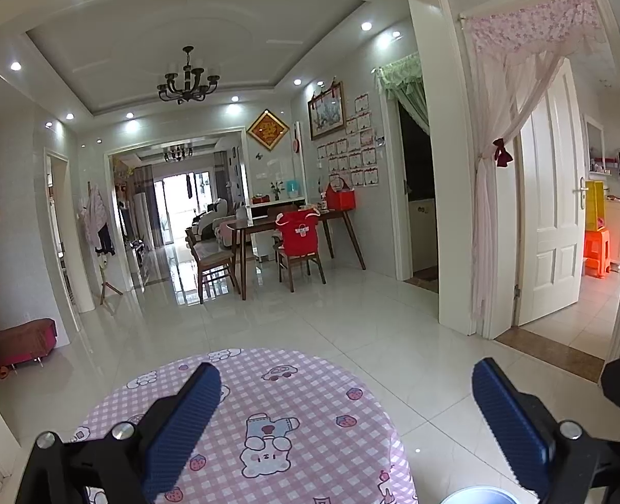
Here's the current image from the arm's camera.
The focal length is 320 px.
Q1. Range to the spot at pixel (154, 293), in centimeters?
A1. approx. 380.9 cm

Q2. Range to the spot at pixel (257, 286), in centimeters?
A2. approx. 346.4 cm

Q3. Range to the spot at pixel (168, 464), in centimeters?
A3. approx. 7.1 cm

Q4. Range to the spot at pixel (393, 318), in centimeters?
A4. approx. 224.5 cm

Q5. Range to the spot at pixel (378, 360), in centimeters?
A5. approx. 172.4 cm

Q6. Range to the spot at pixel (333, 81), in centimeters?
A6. approx. 336.9 cm

